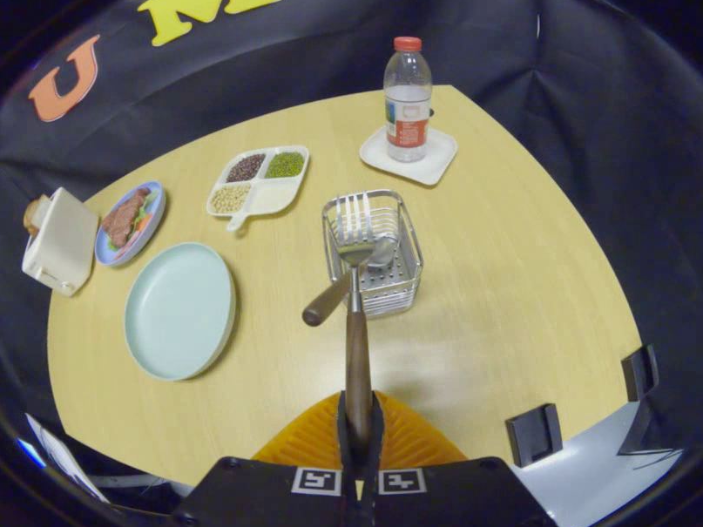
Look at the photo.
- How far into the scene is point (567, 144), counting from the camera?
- 0.540 meters.
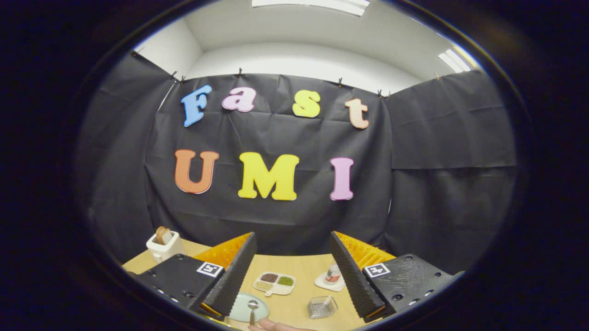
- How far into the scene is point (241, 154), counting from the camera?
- 0.800 meters.
